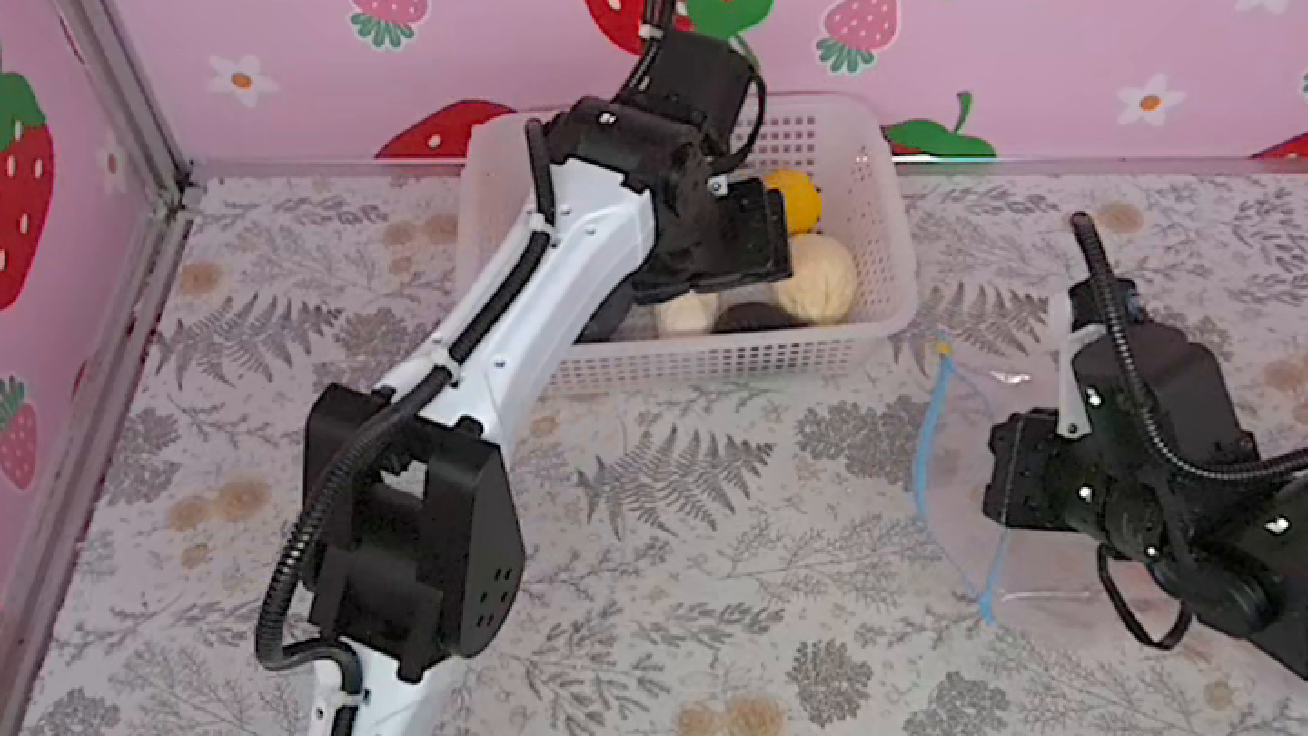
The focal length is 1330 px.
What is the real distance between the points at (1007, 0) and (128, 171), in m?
0.814
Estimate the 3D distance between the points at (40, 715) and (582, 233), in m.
0.558
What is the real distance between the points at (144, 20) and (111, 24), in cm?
2.6
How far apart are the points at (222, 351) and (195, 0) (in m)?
0.299
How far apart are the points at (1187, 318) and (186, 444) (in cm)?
83.2
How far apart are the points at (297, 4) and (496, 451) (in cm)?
68.4
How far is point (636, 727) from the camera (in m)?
0.906
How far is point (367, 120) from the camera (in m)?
1.230
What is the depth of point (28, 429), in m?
1.050
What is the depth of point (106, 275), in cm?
120.6
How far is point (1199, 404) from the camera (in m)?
0.630
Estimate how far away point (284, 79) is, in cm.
120.9
